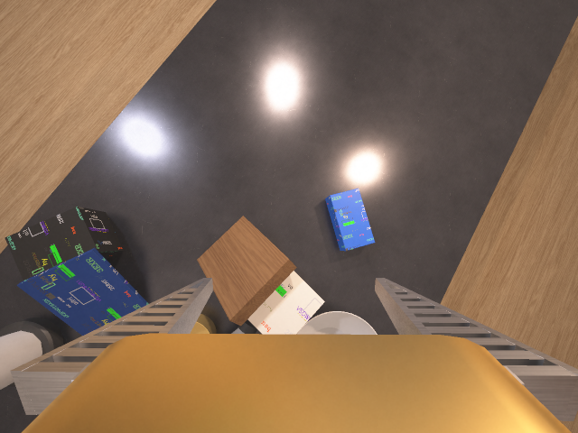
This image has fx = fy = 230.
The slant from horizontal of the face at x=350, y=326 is 42°.
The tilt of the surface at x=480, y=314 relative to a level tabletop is 0°.
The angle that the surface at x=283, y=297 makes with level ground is 0°.
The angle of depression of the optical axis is 81°.
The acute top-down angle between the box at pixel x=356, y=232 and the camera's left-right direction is 75°.
